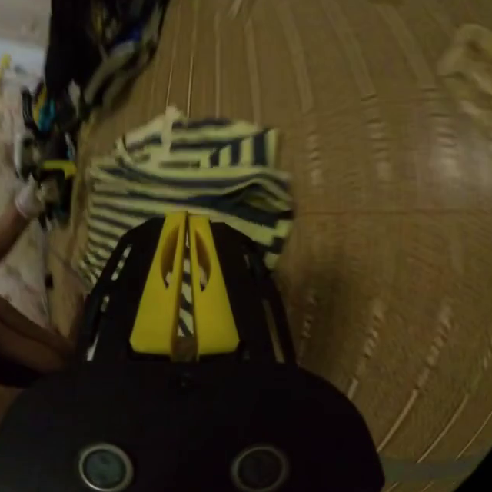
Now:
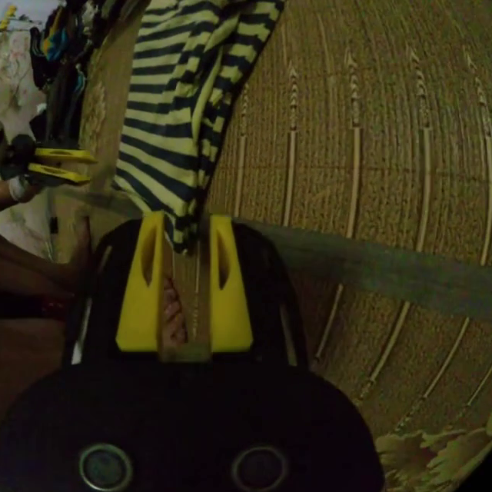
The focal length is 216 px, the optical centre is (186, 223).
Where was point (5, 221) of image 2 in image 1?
[1, 275]
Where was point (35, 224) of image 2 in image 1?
[31, 279]
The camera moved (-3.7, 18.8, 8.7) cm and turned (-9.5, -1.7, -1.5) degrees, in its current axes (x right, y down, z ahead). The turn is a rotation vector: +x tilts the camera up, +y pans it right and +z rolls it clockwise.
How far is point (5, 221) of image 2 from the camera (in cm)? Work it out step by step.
Match in image 1: (1, 275)
Lens distortion: too large to triangulate
Estimated depth ≈ 149.9 cm
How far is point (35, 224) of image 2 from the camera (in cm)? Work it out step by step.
Match in image 1: (31, 279)
Lens distortion: too large to triangulate
Estimated depth ≈ 166.8 cm
